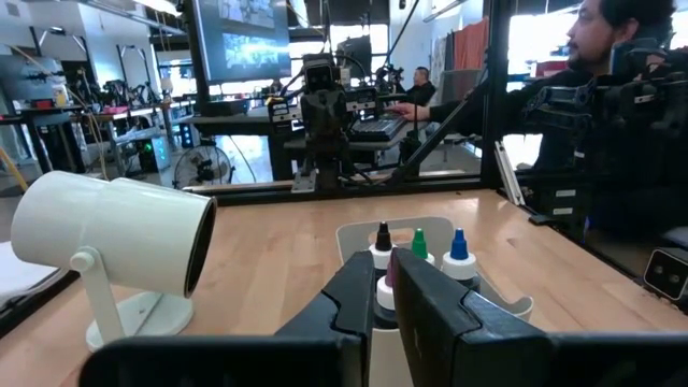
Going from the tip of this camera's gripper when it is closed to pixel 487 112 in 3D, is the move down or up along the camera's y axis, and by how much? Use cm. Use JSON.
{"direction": "up", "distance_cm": 20.1}

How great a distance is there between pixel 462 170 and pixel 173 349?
0.885m

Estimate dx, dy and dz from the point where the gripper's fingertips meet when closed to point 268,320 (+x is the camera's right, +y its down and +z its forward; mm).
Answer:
(-97, 117, 274)

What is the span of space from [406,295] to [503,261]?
17.31 inches

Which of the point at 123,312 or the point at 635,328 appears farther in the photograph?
the point at 123,312

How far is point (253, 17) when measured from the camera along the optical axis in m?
1.381

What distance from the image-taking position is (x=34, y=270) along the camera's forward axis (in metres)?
0.477

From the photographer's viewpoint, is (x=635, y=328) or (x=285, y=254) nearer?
(x=635, y=328)

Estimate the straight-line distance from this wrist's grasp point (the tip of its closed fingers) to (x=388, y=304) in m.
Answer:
0.164

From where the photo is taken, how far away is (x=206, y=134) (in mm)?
1275

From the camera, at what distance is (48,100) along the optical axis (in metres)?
3.509

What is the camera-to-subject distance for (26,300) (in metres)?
0.421

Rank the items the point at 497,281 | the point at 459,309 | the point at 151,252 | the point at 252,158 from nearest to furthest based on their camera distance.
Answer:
the point at 459,309 < the point at 151,252 < the point at 497,281 < the point at 252,158

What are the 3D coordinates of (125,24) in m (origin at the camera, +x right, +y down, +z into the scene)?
(-2.625, -2.058, 4.087)

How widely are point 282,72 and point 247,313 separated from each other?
1406 millimetres

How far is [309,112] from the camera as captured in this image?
560mm

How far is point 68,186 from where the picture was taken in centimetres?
31.7

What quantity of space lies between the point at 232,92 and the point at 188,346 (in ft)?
4.594

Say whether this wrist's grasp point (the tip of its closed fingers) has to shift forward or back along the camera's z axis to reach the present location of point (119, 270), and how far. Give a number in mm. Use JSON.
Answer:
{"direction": "forward", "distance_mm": 201}

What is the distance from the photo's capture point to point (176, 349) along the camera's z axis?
0.036m

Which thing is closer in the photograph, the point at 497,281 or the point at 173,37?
the point at 497,281

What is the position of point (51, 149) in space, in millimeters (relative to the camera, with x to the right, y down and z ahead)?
(-2976, -482, 3470)

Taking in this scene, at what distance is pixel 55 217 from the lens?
299 millimetres

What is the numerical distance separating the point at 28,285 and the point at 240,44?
1107 millimetres

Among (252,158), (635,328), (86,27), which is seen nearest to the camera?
(635,328)

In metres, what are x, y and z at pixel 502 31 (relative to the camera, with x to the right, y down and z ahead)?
(0.310, -0.331, 0.688)

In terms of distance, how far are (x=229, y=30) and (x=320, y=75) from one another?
2.822 feet
